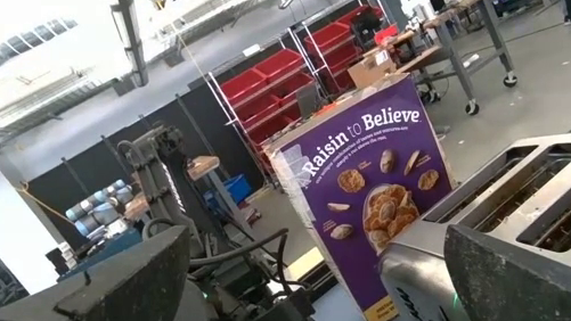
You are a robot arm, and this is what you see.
Please tell me whether the surface at x=94, y=121 or the surface at x=106, y=253 is farther from the camera.
the surface at x=94, y=121
Determine whether the surface at x=529, y=100 or the surface at x=73, y=132 is closer to the camera.
the surface at x=529, y=100
From the camera's point of view, is the surface at x=257, y=80 more than 8 m away? Answer yes or no.
no
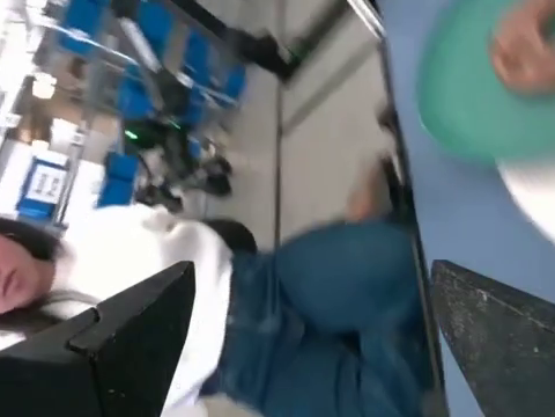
Please tell me whether the surface at x=456, y=374 or the surface at x=435, y=101 is farther from the camera.
the surface at x=435, y=101
Determine whether the surface at x=436, y=154 or the surface at x=390, y=17 is closer to the camera.
the surface at x=436, y=154
From the camera's point of view, is the surface at x=116, y=386 more than 0.04 m away? Answer yes or no.
yes
